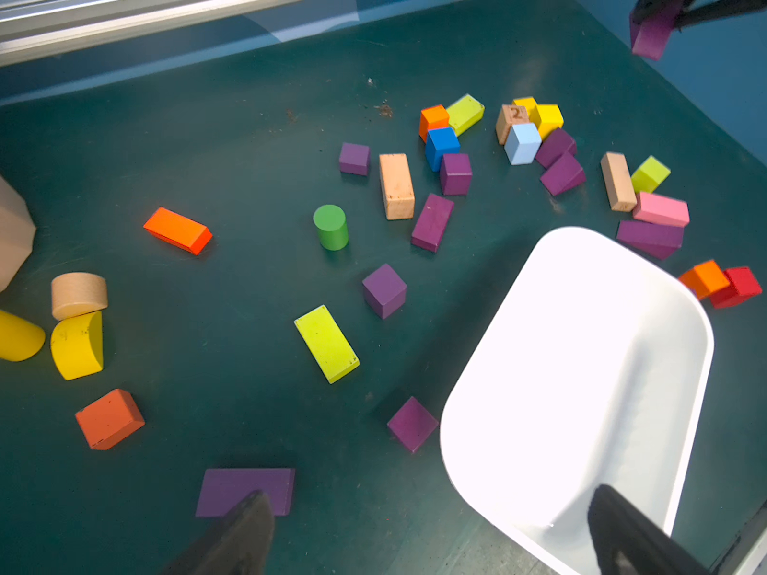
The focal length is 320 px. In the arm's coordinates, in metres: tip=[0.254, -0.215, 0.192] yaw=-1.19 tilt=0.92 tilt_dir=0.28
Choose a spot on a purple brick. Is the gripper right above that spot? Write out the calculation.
Purple brick: at (413, 424)
Going straight down, the gripper lands at: (398, 481)
Offset right in the image ≈ 0.008 m
Offset up in the image ≈ 0.037 m
Image right, in the arm's axes = (cos(yaw), sin(yaw)) = (cos(-1.19), sin(-1.19)) = (0.372, -0.928)
Image up, in the arm's axes = (-sin(yaw), cos(yaw)) = (0.928, 0.372)
Move = offset right × image right + offset up × image up = 0.008 × (0.372, -0.928) + 0.037 × (0.928, 0.372) = (0.037, 0.006) m
Target = tip + move = (0.254, -0.215) + (0.037, 0.006) = (0.291, -0.209) m
Distance to move = √(0.037² + 0.006²) = 0.037 m
Lined up (within 0.02 m)? 0.037 ≥ 0.02, so no
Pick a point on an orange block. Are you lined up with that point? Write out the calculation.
Orange block: at (174, 228)
Going straight down, the gripper lands at: (398, 481)
Offset right in the image ≈ -0.216 m
Offset up in the image ≈ 0.197 m
Image right, in the arm's axes = (cos(yaw), sin(yaw)) = (cos(-1.19), sin(-1.19)) = (0.372, -0.928)
Image up, in the arm's axes = (-sin(yaw), cos(yaw)) = (0.928, 0.372)
Move = offset right × image right + offset up × image up = -0.216 × (0.372, -0.928) + 0.197 × (0.928, 0.372) = (0.102, 0.274) m
Target = tip + move = (0.254, -0.215) + (0.102, 0.274) = (0.356, 0.059) m
Distance to move = √(0.102² + 0.274²) = 0.292 m
Lined up (within 0.02 m)? 0.292 ≥ 0.02, so no
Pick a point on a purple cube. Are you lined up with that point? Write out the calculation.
Purple cube: at (385, 288)
Going straight down, the gripper lands at: (398, 481)
Offset right in the image ≈ -0.020 m
Offset up in the image ≈ 0.143 m
Image right, in the arm's axes = (cos(yaw), sin(yaw)) = (cos(-1.19), sin(-1.19)) = (0.372, -0.928)
Image up, in the arm's axes = (-sin(yaw), cos(yaw)) = (0.928, 0.372)
Move = offset right × image right + offset up × image up = -0.020 × (0.372, -0.928) + 0.143 × (0.928, 0.372) = (0.125, 0.072) m
Target = tip + move = (0.254, -0.215) + (0.125, 0.072) = (0.379, -0.143) m
Distance to move = √(0.125² + 0.072²) = 0.144 m
Lined up (within 0.02 m)? 0.144 ≥ 0.02, so no
